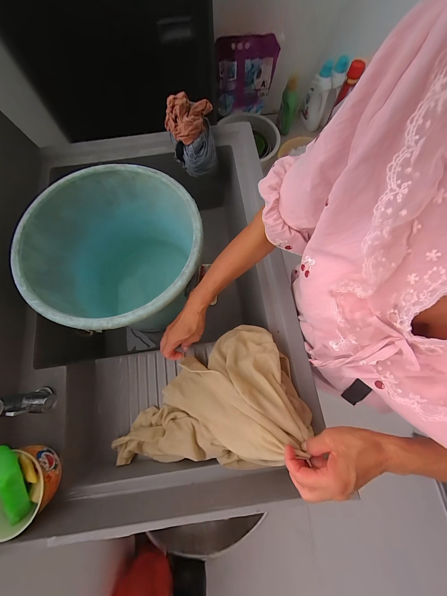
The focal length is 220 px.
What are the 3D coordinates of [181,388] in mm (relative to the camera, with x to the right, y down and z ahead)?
(-78, 171, 417)

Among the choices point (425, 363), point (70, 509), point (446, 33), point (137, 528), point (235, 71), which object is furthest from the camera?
point (235, 71)

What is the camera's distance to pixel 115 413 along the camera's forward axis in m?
0.48

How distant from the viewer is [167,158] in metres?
0.57

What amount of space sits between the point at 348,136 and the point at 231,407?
0.36 m

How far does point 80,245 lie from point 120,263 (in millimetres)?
138

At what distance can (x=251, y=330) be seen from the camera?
1.391ft

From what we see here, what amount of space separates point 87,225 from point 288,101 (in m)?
1.45

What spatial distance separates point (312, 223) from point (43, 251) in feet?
1.66

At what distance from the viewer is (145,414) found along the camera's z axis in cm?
44.1

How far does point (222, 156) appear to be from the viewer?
0.58 metres

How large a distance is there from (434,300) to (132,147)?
662 millimetres

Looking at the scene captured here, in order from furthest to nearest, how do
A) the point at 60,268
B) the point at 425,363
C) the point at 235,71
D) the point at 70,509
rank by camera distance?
the point at 235,71, the point at 60,268, the point at 70,509, the point at 425,363

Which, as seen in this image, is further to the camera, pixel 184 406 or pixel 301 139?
pixel 301 139

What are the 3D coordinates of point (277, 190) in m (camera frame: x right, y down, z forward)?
(0.069, -0.139, 0.287)

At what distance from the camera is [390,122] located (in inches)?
6.03

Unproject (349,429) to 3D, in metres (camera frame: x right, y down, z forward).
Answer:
(0.150, 0.157, 0.264)

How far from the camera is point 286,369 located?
413 millimetres

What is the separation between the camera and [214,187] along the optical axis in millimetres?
664

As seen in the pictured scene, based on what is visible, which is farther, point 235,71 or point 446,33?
point 235,71

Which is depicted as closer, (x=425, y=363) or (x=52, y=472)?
(x=425, y=363)

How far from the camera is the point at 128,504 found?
1.148 ft

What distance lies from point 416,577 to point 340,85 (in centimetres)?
242.9
